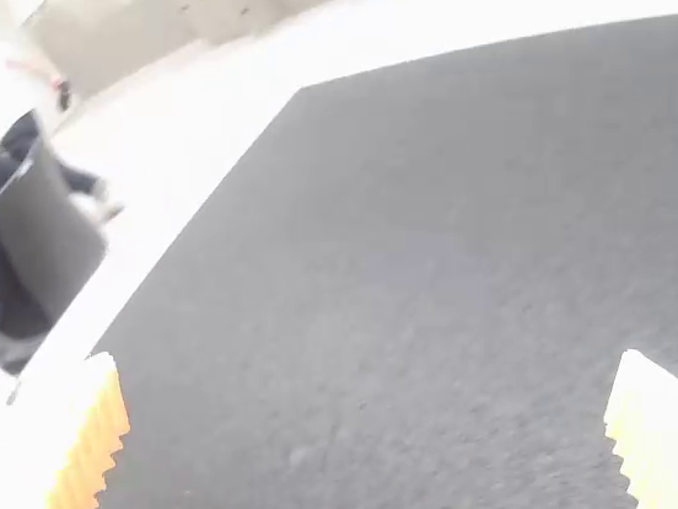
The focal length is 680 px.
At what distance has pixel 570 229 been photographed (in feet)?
1.423

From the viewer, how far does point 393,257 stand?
52.7 centimetres

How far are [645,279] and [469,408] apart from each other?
0.130 m

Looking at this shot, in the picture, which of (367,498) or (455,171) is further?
(455,171)

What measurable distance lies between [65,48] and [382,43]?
6012 millimetres

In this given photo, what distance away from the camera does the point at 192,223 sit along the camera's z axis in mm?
816

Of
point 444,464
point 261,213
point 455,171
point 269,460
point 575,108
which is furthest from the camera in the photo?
point 261,213

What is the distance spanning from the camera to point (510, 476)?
0.331 metres

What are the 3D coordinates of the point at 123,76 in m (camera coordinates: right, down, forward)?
(-2.070, -1.703, 5.998)

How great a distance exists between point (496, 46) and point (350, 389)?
422mm

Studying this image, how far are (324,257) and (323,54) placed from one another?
51.6 centimetres

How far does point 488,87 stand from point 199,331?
1.177 feet

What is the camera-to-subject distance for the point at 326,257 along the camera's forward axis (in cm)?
58.3

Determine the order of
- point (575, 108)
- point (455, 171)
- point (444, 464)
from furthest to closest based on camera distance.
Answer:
point (455, 171), point (575, 108), point (444, 464)

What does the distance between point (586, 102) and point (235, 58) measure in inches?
158.91

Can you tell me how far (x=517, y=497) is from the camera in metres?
0.319

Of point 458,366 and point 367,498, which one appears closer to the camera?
point 367,498

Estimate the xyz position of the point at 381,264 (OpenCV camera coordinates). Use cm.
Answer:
(3.3, 0.8, 53.0)

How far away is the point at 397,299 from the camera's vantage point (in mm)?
489

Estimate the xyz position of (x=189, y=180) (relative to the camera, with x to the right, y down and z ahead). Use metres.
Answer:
(-0.213, -0.106, 0.945)

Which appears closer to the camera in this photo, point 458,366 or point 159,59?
point 458,366

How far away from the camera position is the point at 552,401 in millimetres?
350

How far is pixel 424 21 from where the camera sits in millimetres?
865
